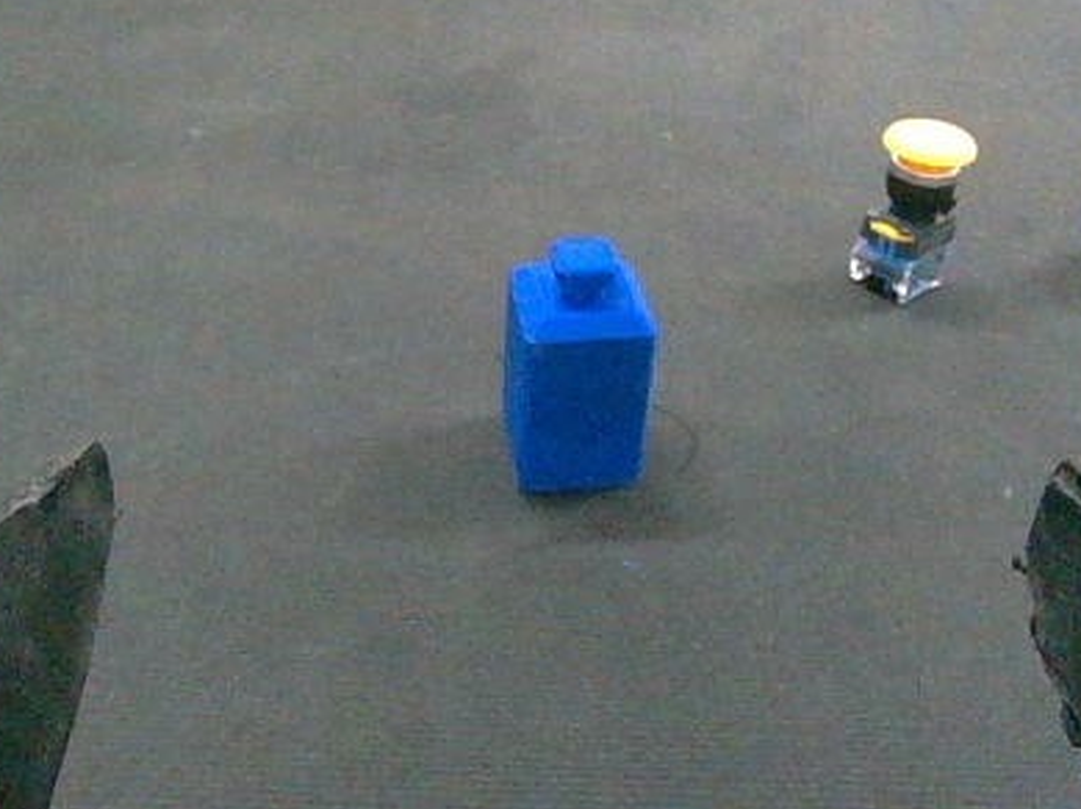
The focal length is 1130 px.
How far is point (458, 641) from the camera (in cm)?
35.5
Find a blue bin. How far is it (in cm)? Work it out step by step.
Pixel: (577, 314)
Opposite edges: (580, 236), (580, 489)
Apparent size = 489 - 236 = 253 px
True size ≈ 9.3 cm
Distance from the camera = focal length * true size / apparent size = 1130 * 9.3 / 253 = 41.5 cm
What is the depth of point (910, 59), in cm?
80.3
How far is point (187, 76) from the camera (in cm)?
75.2
